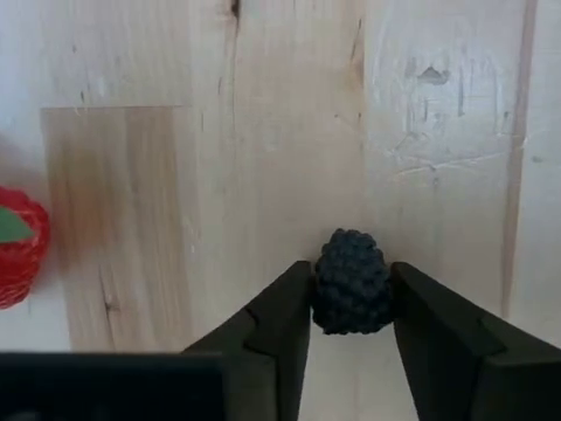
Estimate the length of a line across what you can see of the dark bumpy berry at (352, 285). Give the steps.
Real size ≈ 2.6 cm
Endpoints: (352, 229), (352, 332)
Size in pixels = 332 - 229 = 103 px
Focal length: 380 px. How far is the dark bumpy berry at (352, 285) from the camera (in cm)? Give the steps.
Distance = focal length · real size / size in pixels = 380 · 2.6 / 103 = 9.6 cm
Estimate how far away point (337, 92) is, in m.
0.101
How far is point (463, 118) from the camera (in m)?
0.101
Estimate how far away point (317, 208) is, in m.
0.107
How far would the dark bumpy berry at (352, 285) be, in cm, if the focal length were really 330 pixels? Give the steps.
Distance = focal length · real size / size in pixels = 330 · 2.6 / 103 = 8.3 cm
